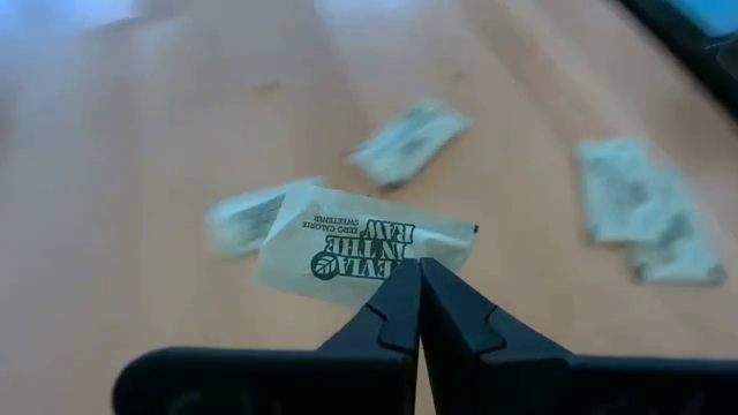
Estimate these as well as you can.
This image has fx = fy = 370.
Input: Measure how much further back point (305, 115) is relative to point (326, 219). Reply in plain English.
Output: About 3 centimetres.
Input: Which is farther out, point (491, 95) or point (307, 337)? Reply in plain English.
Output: Point (491, 95) is the farther one.
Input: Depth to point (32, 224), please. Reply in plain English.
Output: The depth is 22 centimetres.
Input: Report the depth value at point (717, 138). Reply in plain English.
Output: It's roughly 20 centimetres from the lens.
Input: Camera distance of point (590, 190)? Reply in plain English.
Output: Roughly 19 centimetres from the viewpoint.
